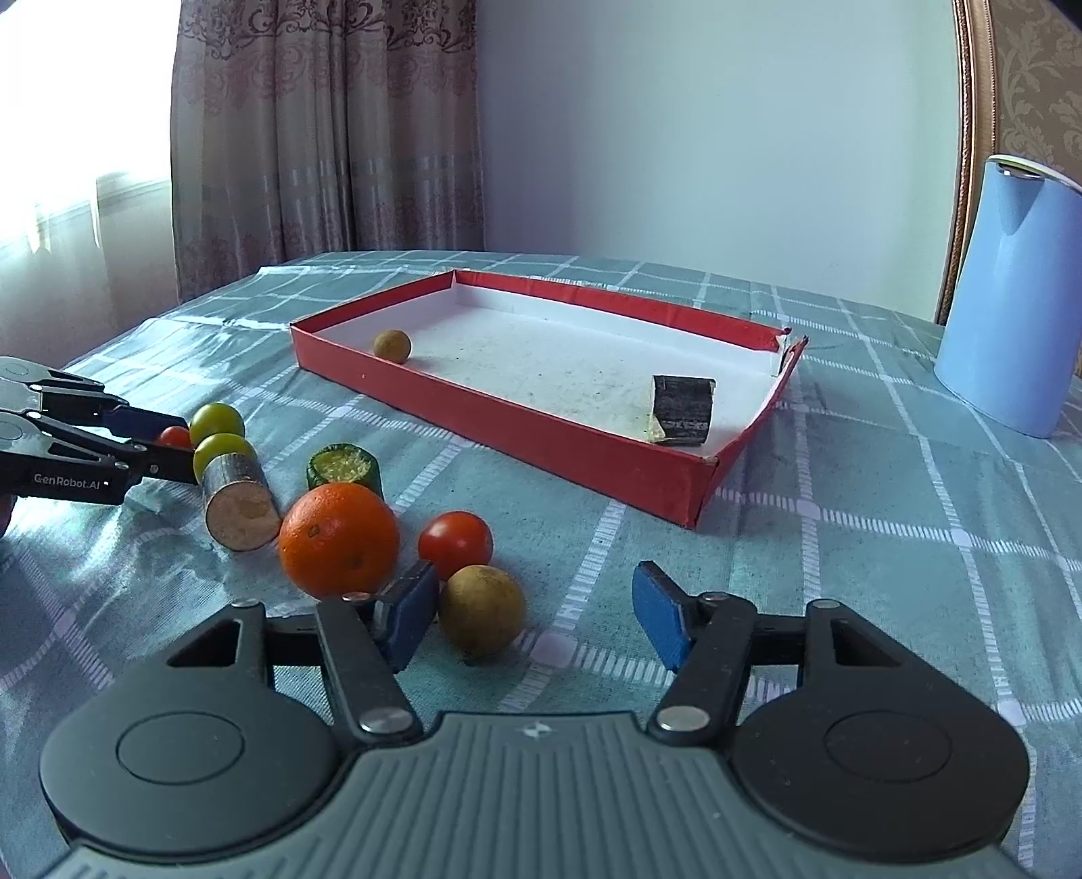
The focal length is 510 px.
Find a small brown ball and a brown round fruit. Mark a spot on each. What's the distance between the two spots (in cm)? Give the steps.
Small brown ball: at (396, 346), depth ≈ 34.0 cm
Brown round fruit: at (482, 602), depth ≈ 14.6 cm
Offset in the image plane ≈ 14.4 cm
Depth offset = 34.0 − 14.6 = 19.4 cm
Straight-line distance = √(offset in the image plane² + depth offset²) = √(14.4² + 19.4²) = 24.2 cm
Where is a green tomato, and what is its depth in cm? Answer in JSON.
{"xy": [212, 419], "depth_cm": 24.0}
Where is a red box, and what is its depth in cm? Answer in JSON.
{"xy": [482, 330], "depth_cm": 40.4}
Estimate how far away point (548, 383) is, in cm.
32.4
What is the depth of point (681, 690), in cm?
6.3
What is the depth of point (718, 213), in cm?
100.6
